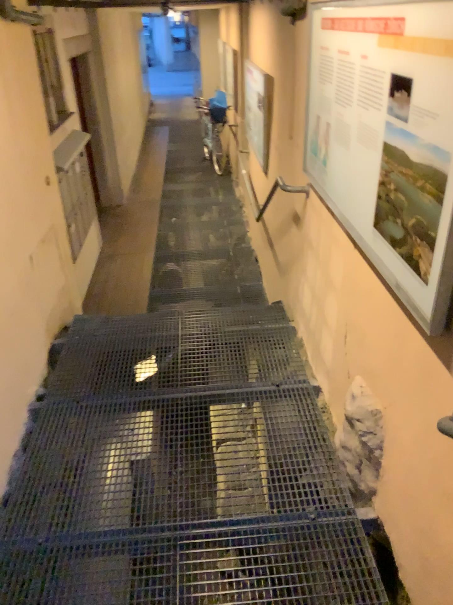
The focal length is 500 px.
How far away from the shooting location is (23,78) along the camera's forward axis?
9.92ft

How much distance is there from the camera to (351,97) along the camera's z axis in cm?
210

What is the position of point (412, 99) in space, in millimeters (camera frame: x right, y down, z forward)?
(583, -611, 1544)

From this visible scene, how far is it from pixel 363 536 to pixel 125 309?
3.01 m

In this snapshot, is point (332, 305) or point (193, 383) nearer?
point (332, 305)

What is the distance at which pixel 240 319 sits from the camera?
3.70 meters

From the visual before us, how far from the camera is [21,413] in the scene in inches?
110

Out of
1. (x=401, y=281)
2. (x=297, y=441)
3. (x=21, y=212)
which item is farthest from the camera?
(x=21, y=212)

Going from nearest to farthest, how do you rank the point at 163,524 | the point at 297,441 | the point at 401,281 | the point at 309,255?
the point at 401,281
the point at 163,524
the point at 297,441
the point at 309,255

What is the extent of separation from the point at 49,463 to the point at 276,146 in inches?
124

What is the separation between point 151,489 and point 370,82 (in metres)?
2.03

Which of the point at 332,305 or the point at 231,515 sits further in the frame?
the point at 332,305

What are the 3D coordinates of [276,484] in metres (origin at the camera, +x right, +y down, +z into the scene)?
(0.24, 0.91, 2.40)

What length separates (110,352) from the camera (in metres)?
3.38

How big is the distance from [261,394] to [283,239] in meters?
1.57

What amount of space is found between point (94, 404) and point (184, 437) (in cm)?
62

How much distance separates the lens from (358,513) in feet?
7.68

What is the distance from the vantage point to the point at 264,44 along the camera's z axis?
445 centimetres

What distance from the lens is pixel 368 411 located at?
2.19 metres

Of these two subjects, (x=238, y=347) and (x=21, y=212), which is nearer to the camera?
(x=21, y=212)

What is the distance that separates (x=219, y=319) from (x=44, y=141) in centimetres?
176

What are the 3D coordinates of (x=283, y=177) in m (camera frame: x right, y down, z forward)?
(0.50, -1.02, 4.27)

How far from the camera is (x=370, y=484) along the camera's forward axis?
2244 mm
